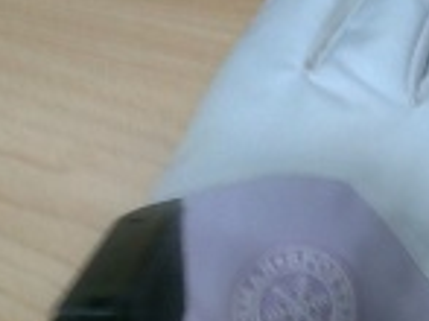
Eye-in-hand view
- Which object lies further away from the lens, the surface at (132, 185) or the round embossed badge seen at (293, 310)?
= surface at (132, 185)
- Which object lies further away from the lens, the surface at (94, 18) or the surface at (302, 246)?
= surface at (94, 18)
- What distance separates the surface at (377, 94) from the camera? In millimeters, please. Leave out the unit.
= 165
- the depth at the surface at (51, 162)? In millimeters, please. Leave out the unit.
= 214
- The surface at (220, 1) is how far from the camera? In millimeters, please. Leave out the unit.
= 243
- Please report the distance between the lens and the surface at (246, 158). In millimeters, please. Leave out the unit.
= 160
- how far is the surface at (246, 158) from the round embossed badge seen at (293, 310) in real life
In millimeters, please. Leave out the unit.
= 49
